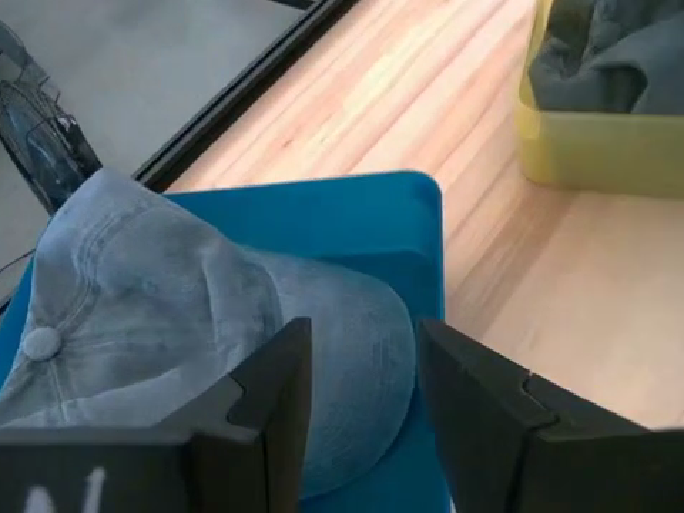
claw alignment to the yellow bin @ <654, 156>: right 16.2 centimetres, up 2.6 centimetres
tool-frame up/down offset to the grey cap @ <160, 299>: down 4.0 centimetres
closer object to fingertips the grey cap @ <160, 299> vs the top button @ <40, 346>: the grey cap
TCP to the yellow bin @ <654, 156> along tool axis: 14.7 centimetres
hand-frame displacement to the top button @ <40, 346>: left 15.3 centimetres, down 6.3 centimetres, forward 10.4 centimetres
